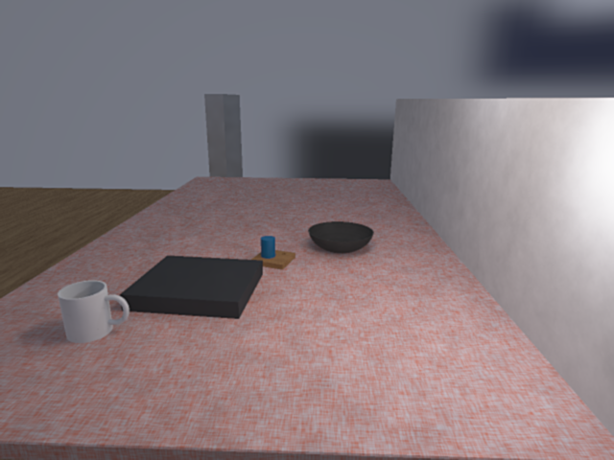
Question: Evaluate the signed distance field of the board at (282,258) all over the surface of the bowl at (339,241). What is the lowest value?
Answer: 6.7 cm

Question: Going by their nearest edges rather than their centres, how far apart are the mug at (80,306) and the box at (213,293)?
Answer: 4.3 cm

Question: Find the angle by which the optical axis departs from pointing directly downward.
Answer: 72 degrees

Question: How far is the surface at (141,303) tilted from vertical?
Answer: 0 degrees

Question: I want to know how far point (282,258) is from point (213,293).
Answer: 29.4 cm

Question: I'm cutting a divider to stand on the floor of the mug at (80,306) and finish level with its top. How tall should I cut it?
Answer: 8.5 cm

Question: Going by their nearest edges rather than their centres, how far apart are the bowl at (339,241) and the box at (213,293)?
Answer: 19.3 cm

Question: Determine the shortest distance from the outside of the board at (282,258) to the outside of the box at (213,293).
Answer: 4.5 cm

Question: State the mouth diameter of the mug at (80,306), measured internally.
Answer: 7.3 cm

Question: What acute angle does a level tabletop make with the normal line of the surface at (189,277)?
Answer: 90 degrees

